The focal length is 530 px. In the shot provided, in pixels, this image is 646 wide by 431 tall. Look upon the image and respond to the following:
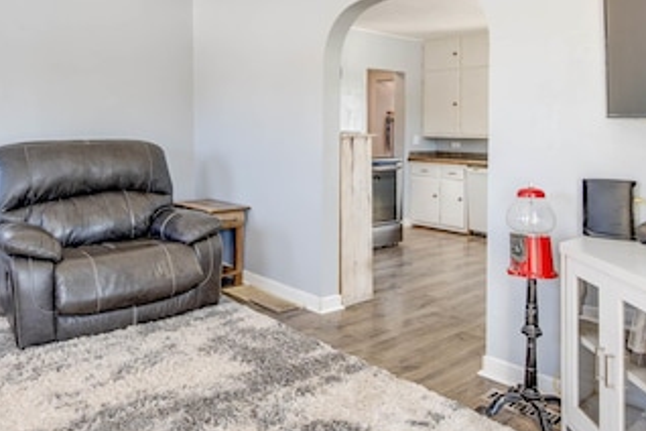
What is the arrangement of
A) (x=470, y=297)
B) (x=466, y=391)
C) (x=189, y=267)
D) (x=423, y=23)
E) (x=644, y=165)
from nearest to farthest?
(x=644, y=165) → (x=466, y=391) → (x=189, y=267) → (x=470, y=297) → (x=423, y=23)

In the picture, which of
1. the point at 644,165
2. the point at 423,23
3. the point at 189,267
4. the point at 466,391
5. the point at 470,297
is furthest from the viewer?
the point at 423,23

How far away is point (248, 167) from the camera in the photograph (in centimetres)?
423

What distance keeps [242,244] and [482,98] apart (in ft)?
12.3

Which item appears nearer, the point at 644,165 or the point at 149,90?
the point at 644,165

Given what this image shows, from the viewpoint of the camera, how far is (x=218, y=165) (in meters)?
4.54

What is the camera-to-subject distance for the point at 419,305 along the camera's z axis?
3.93 meters

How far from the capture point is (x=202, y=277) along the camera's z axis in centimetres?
338

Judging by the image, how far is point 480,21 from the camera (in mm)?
5850

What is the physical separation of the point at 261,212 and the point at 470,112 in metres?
3.61

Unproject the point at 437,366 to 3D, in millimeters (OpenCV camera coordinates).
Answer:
(557, 746, 2956)

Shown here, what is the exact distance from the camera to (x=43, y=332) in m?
2.80

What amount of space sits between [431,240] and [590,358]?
13.3 ft

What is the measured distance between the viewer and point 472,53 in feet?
21.4

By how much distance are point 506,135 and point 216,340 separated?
6.18ft

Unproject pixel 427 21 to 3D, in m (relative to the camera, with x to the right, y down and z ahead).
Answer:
(1.13, -2.18, 5.80)

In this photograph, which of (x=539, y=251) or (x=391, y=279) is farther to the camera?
(x=391, y=279)

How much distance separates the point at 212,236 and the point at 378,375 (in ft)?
4.57

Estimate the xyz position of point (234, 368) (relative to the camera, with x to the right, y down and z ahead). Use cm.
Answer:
(-46, 74, 270)

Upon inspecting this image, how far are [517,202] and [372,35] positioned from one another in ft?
15.0

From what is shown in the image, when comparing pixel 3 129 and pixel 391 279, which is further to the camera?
pixel 391 279

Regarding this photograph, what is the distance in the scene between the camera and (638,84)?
209cm

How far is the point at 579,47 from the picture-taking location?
2.39 m
